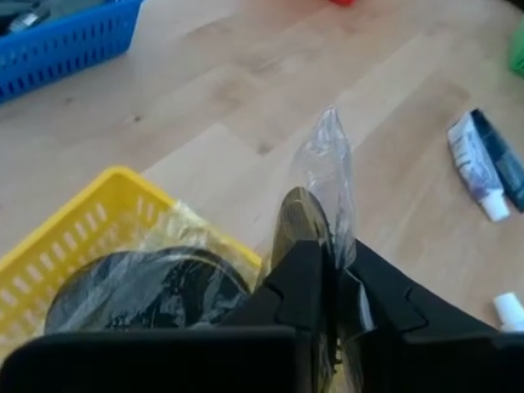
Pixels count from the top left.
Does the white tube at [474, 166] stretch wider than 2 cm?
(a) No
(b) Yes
b
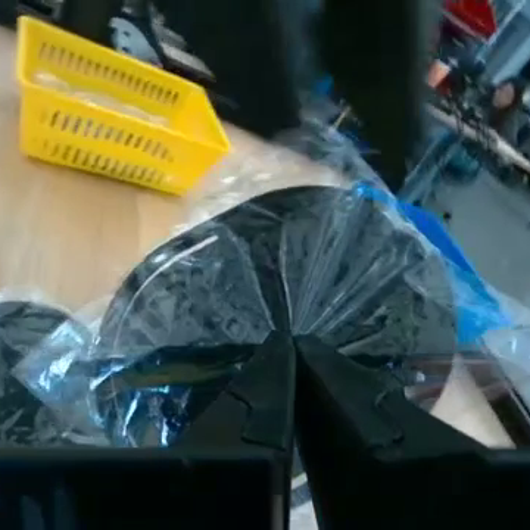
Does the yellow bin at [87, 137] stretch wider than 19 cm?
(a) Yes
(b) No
b
